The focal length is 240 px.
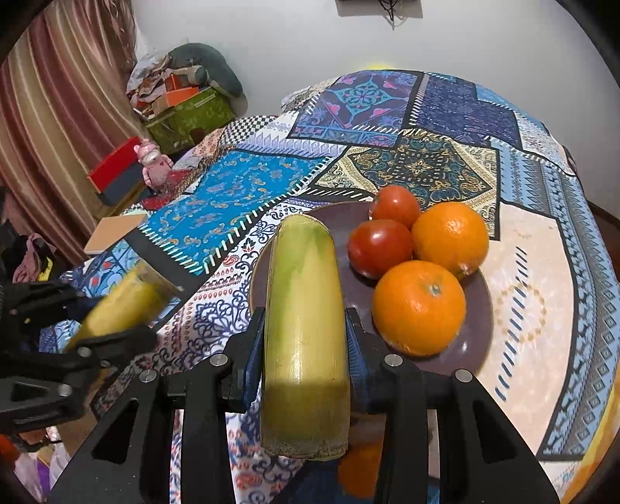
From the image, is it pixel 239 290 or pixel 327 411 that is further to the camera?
pixel 239 290

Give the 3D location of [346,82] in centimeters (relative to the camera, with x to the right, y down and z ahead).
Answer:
(9.1, -36.5, 39.7)

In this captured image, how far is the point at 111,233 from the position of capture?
49.7 cm

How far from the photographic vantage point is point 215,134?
88.2 cm

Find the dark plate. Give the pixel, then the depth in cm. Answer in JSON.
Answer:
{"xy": [345, 216], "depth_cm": 22.4}

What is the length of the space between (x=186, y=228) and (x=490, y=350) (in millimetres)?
337

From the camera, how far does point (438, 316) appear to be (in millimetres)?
118

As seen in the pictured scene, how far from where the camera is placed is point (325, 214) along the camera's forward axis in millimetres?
222

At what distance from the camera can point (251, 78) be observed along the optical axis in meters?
1.16

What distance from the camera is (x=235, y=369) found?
0.07 metres

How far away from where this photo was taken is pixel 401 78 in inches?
14.41

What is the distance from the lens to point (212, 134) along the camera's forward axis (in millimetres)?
903

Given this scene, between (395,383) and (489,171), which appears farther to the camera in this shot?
(489,171)

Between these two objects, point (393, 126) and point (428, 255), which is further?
point (393, 126)

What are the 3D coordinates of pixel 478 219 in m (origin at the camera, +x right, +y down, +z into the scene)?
(0.129, -0.028, 0.141)

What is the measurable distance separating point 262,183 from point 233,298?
191 millimetres

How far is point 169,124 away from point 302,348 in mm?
1533

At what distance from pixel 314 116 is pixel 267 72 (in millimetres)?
1110
